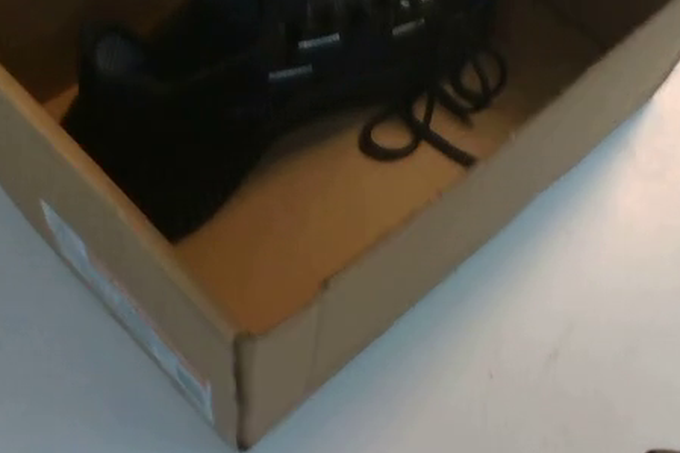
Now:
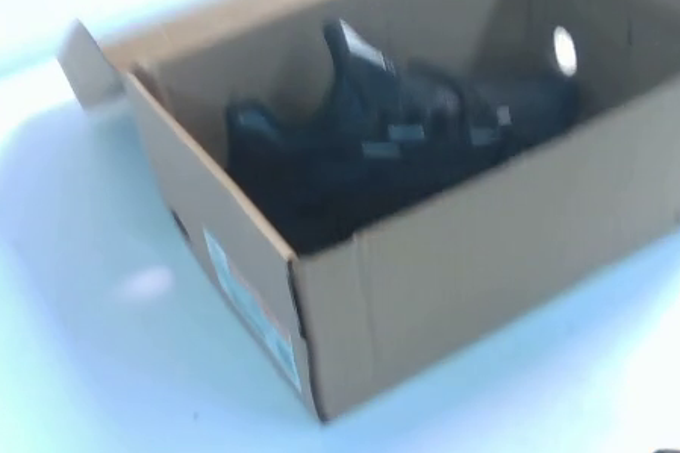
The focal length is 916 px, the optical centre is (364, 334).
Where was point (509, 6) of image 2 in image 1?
out of view
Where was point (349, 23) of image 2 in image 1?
out of view
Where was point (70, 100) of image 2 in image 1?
out of view
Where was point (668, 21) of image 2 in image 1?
out of view
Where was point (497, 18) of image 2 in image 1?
out of view
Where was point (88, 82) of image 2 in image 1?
out of view
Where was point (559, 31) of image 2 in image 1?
out of view
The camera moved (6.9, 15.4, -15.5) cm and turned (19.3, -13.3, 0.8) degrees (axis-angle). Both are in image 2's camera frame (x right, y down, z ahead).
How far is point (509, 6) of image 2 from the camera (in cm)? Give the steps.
In image 1: out of view, so can't triangulate
Estimated depth ≈ 68.2 cm
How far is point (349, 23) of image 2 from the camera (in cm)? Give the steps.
In image 1: out of view, so can't triangulate
Estimated depth ≈ 62.2 cm
